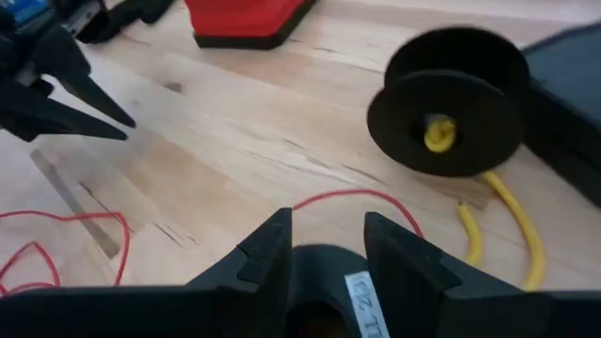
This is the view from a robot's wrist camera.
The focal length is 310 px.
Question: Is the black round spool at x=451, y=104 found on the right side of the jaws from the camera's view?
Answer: yes

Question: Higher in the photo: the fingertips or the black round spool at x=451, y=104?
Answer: the black round spool at x=451, y=104

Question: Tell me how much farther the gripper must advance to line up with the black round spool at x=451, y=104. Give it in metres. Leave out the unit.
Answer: 0.034

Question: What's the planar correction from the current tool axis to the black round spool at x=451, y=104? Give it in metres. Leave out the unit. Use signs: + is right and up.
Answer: 0.052, 0.037

